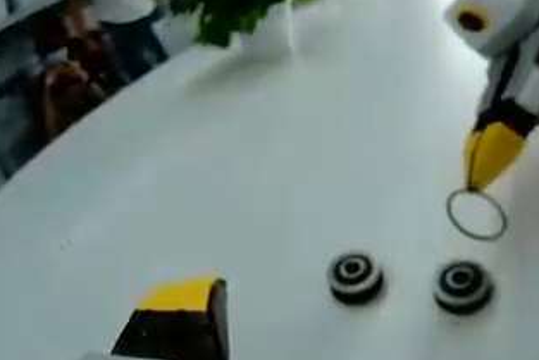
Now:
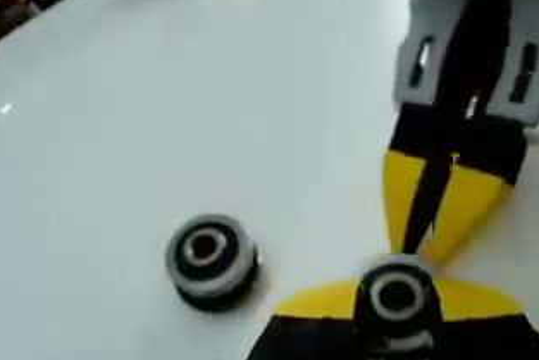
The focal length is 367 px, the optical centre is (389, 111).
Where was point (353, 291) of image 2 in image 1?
[441, 273]
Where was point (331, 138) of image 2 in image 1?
[412, 198]
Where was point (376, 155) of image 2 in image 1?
[442, 206]
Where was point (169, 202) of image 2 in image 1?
[313, 248]
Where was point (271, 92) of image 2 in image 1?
[364, 169]
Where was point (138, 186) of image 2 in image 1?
[285, 241]
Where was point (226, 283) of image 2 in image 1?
[369, 284]
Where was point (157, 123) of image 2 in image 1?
[284, 197]
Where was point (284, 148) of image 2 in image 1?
[383, 208]
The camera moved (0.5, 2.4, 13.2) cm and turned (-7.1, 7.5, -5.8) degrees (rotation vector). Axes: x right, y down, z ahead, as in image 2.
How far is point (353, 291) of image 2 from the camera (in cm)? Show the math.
Match in image 1: (441, 273)
Lens distortion: too large to triangulate
Depth ≈ 10.0 cm
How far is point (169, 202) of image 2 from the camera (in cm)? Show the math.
Match in image 1: (313, 248)
Lens distortion: too large to triangulate
Depth ≈ 17.6 cm
